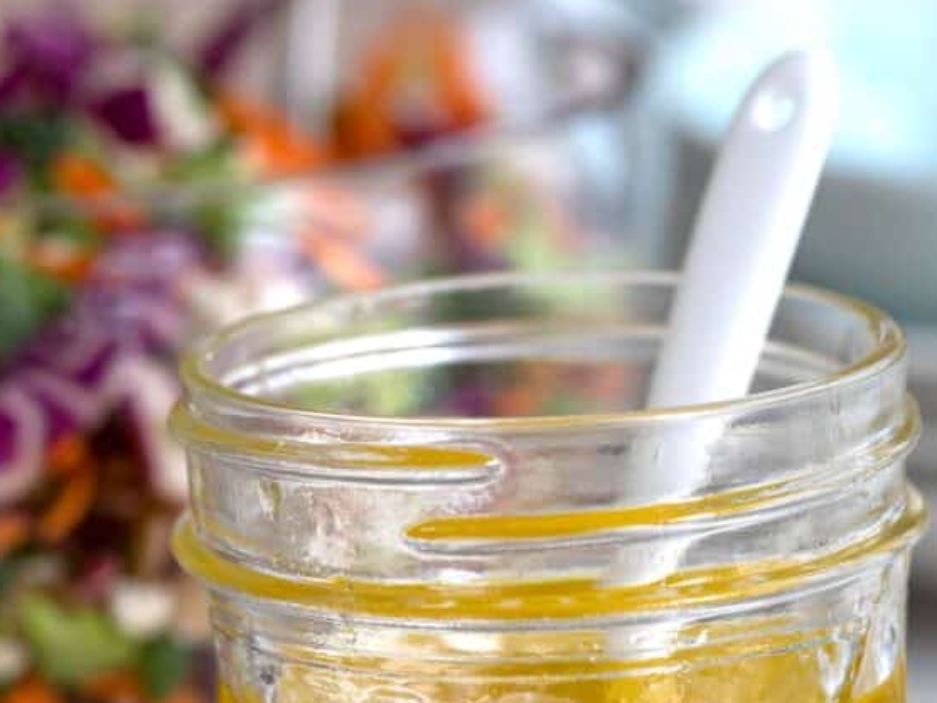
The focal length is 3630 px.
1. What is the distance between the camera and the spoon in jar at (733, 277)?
349 mm, roughly.
